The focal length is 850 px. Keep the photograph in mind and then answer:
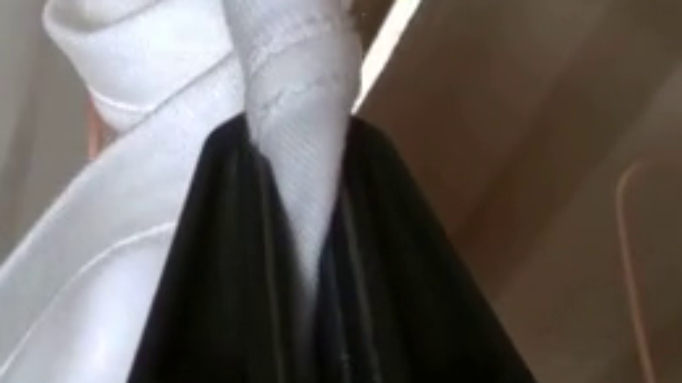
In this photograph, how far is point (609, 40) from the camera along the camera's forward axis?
600mm

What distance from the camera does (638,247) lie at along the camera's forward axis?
0.645 m

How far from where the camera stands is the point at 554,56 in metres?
0.643

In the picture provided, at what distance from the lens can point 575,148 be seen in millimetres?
647

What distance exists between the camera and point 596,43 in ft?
2.000

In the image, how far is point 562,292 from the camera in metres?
0.705

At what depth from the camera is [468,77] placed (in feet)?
2.281

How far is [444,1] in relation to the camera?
672 millimetres
